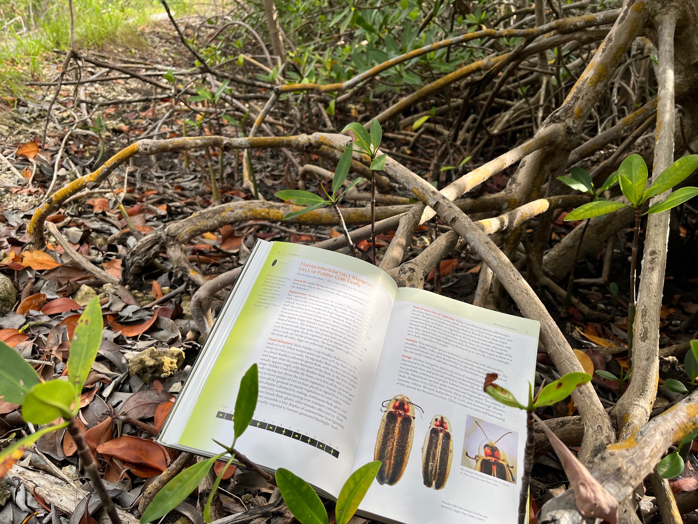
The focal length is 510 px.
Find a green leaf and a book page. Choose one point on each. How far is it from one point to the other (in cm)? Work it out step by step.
Green leaf: pixel (85, 343), depth ≈ 33.5 cm
Book page: pixel (296, 363), depth ≈ 45.4 cm
Gap across the image ≈ 13.1 cm
Depth gap = 45.4 − 33.5 = 11.9 cm
Distance = √(gap across the image² + depth gap²) = √(13.1² + 11.9²) = 17.7 cm
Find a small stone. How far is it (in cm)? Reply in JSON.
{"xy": [155, 363], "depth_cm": 61.4}
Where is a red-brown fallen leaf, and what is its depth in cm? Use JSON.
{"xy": [136, 452], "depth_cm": 51.9}
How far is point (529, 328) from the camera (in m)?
0.500
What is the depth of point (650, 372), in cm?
44.9
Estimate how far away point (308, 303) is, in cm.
49.7
